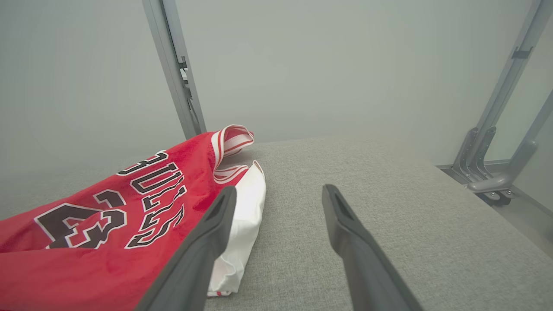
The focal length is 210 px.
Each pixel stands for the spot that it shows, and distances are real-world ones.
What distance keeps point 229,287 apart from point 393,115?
693 millimetres

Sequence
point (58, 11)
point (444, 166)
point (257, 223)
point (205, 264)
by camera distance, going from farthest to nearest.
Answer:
point (444, 166)
point (58, 11)
point (257, 223)
point (205, 264)

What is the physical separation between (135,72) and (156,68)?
5.7cm

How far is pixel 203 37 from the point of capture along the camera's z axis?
54.1cm

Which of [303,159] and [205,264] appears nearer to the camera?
[205,264]

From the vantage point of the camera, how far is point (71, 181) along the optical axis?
333mm

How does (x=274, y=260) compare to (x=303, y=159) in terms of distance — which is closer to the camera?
(x=274, y=260)

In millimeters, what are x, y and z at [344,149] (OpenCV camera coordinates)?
(124, -9, 382)

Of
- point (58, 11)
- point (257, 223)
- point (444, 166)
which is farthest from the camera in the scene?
point (444, 166)

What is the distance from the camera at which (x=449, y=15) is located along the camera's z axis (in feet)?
1.74

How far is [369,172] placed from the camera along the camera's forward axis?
309 mm

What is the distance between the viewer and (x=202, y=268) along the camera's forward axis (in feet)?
0.22

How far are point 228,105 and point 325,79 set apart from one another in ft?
0.95

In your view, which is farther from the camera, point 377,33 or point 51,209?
point 377,33

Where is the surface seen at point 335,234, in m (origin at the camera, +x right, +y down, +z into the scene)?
(0.024, 0.031, 0.082)

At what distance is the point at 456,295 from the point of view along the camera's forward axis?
0.16 m

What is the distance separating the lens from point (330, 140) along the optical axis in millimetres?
422

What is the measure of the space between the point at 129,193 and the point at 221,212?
9.35 inches

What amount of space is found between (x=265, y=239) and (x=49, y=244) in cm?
21.7

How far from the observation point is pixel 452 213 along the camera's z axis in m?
0.23

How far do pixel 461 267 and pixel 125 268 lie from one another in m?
0.29

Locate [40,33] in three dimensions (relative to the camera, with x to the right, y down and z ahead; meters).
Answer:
(-0.579, -0.299, 0.489)

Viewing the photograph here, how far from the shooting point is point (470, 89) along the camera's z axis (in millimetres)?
634
